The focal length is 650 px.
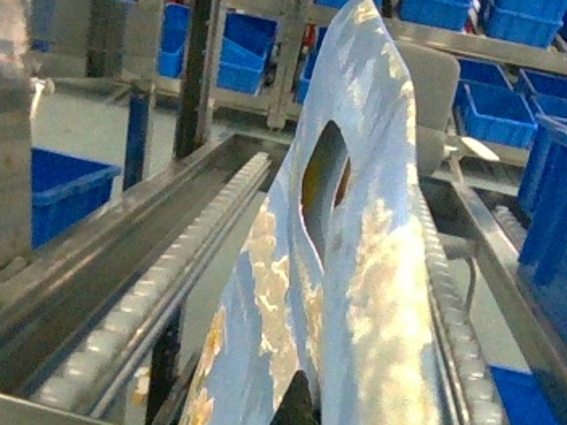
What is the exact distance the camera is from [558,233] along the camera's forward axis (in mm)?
661

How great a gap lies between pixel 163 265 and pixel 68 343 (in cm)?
18.6

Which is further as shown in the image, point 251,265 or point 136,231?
point 136,231

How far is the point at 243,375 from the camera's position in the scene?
133 millimetres

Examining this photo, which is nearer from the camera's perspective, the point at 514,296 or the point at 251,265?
the point at 251,265

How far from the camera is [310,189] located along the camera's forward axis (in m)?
0.131

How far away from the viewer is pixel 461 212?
104.6cm

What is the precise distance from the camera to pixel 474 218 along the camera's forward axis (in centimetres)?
98.0

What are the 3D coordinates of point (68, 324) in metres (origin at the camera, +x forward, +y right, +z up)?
(0.517, -0.174, -0.091)

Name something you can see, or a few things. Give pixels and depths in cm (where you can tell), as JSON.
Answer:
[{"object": "conveyor", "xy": [139, 309], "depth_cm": 56.1}, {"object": "flower gift bag", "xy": [364, 197]}]

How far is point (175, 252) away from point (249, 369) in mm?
592

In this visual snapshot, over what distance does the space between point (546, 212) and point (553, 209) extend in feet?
0.054

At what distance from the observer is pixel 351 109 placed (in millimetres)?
111

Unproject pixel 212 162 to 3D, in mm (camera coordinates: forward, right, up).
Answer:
(1064, -117, 80)

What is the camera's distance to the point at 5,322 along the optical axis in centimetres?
46.2

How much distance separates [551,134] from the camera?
2.357 ft

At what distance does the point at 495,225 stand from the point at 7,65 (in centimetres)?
73.5
